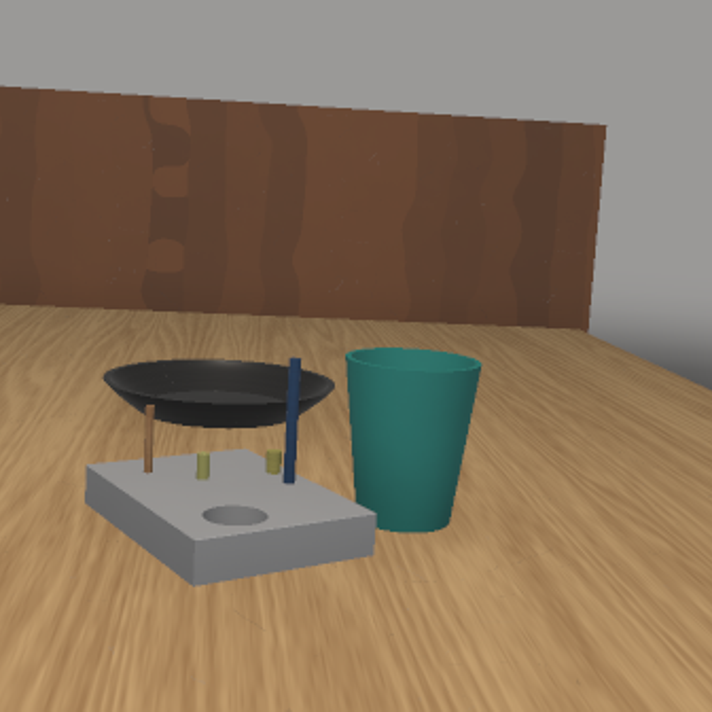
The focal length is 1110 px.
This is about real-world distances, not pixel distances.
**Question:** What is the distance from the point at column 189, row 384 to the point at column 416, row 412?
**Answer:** ~35.0 cm

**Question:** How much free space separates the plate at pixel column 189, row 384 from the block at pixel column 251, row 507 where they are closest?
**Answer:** ~10.4 cm

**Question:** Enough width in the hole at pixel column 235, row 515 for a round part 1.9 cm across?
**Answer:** Yes

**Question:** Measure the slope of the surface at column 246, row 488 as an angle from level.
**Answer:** ~0°

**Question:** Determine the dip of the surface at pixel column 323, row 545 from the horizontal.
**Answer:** ~90°

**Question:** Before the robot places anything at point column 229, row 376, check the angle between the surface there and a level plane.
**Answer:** ~41°

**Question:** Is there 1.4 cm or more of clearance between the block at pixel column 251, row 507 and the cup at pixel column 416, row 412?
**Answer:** Yes

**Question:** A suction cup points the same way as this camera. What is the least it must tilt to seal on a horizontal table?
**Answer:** ~81°

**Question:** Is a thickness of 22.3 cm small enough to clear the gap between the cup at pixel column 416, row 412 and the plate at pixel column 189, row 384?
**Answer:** No

